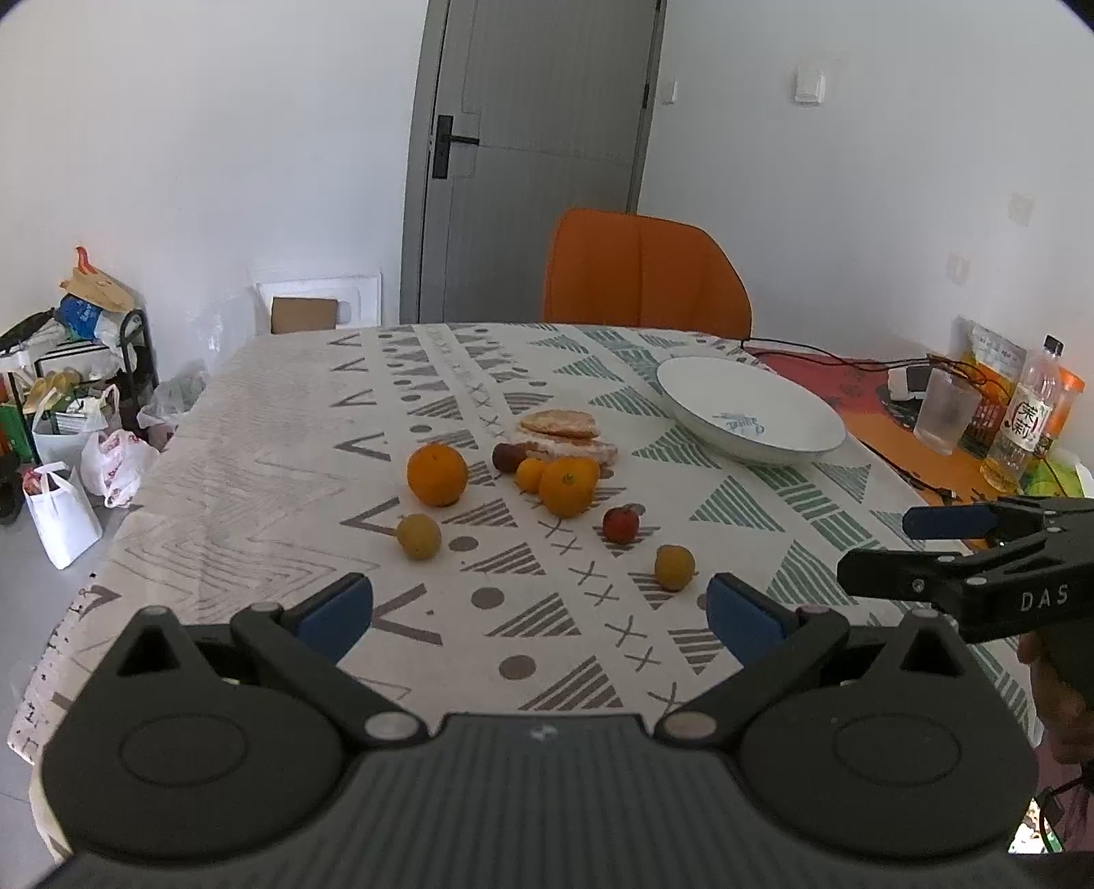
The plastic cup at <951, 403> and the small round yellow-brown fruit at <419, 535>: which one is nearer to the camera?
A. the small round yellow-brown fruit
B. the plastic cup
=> A
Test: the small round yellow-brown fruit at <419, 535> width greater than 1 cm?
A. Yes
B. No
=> A
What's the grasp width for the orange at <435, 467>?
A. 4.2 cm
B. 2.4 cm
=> A
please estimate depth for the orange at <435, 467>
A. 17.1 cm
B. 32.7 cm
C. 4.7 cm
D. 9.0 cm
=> B
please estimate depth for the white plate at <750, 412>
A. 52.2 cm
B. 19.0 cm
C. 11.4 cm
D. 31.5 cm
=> A
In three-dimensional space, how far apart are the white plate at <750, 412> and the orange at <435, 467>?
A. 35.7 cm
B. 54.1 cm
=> A
